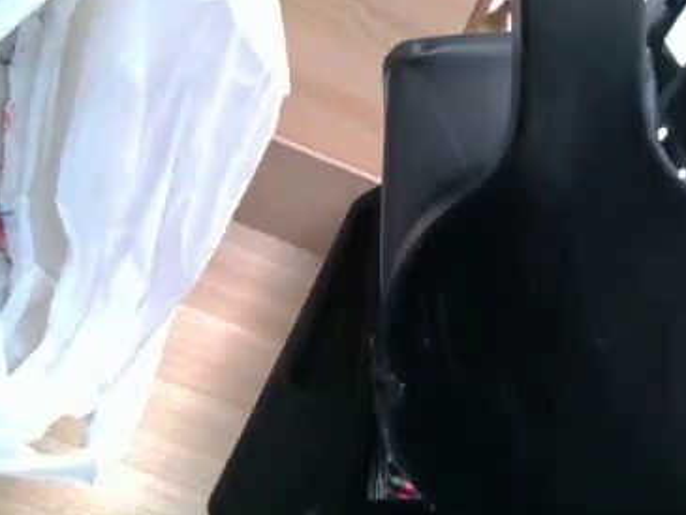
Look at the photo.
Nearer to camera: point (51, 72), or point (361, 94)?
Point (51, 72)
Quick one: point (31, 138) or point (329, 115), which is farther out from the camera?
Point (329, 115)
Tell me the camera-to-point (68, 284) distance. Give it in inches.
19.7 in
